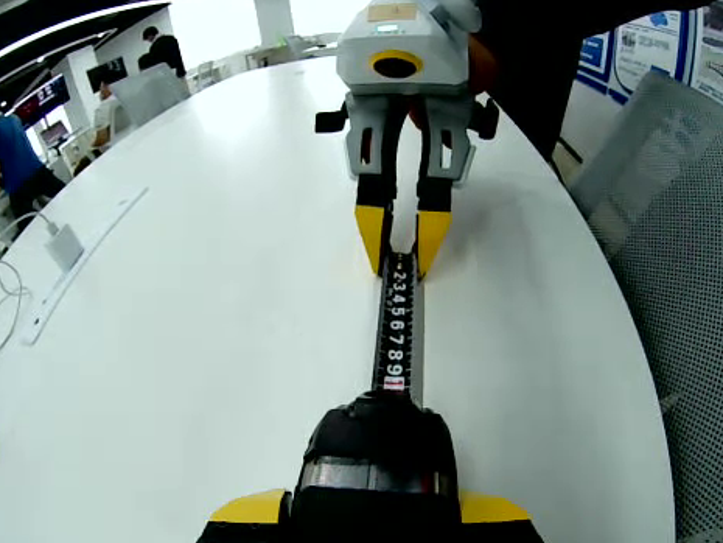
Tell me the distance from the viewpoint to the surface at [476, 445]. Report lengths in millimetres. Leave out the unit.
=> 144
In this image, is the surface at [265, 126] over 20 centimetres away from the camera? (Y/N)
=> Y.
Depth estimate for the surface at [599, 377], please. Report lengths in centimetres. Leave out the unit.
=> 16
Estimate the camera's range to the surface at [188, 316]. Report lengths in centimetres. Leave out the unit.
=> 23
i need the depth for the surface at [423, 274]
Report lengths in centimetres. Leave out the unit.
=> 22
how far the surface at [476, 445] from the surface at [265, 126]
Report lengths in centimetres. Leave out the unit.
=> 59
